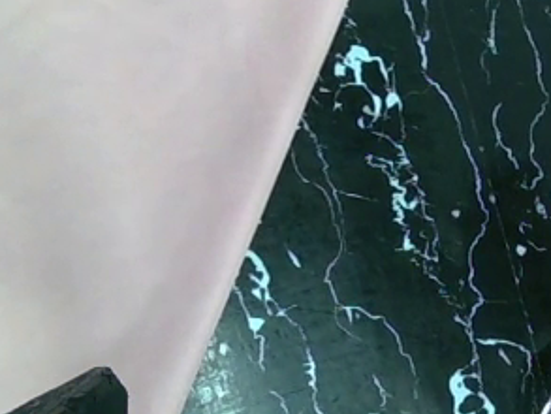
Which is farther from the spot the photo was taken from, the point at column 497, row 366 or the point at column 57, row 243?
The point at column 497, row 366
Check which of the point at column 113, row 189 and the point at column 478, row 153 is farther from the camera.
The point at column 478, row 153
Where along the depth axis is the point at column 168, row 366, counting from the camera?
35.5 cm
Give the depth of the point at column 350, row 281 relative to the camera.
39.1 cm
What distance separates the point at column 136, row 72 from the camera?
37.4 cm
